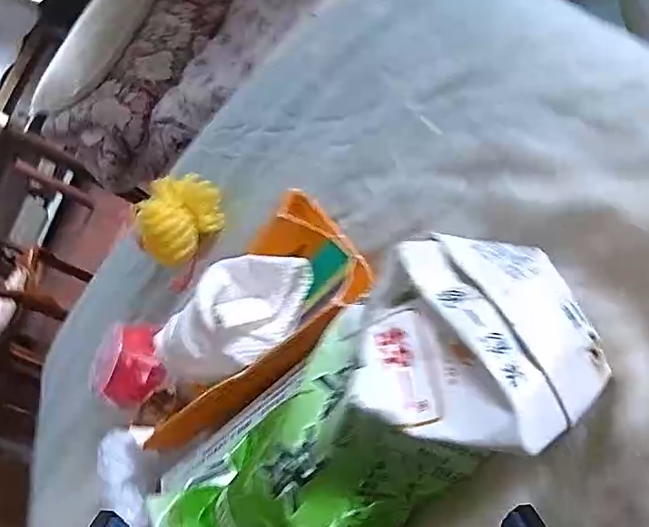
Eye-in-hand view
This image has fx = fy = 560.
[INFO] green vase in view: N
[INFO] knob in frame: N
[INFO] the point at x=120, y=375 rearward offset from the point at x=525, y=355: 6.1 inches
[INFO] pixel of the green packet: x=286, y=514
